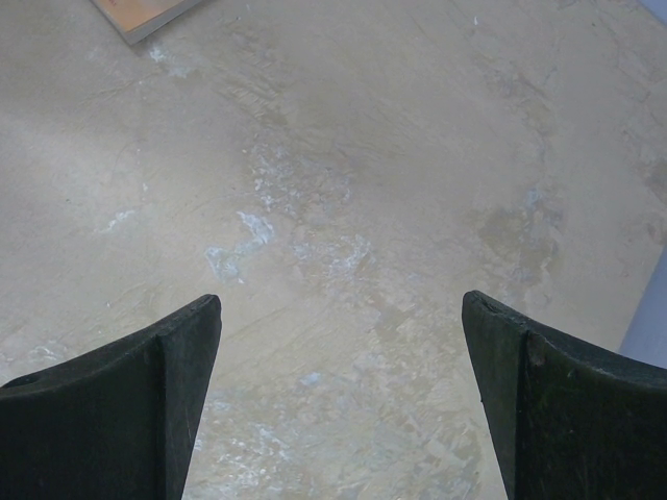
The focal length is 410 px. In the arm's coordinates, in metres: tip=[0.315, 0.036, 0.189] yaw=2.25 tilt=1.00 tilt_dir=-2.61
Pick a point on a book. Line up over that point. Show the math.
Book: at (136, 18)
Going straight down, the gripper lands at: (288, 296)
Error right in the picture ≈ -0.116 m
Error up in the picture ≈ 0.204 m
Picture right, in the arm's axes = (cos(yaw), sin(yaw)) = (cos(2.25), sin(2.25)) = (-0.628, 0.778)
Picture up, in the arm's axes = (-sin(yaw), cos(yaw)) = (-0.778, -0.628)
Move = error right * picture right + error up * picture up = -0.116 * (-0.628, 0.778) + 0.204 * (-0.778, -0.628) = (-0.086, -0.218) m
New position = tip + move = (0.315, 0.036) + (-0.086, -0.218) = (0.229, -0.182) m
Distance to move = sqrt((-0.086)^2 + (-0.218)^2) = 0.234 m
Lined up to begin with (within 0.02 m)? 0.234 >= 0.02, so no
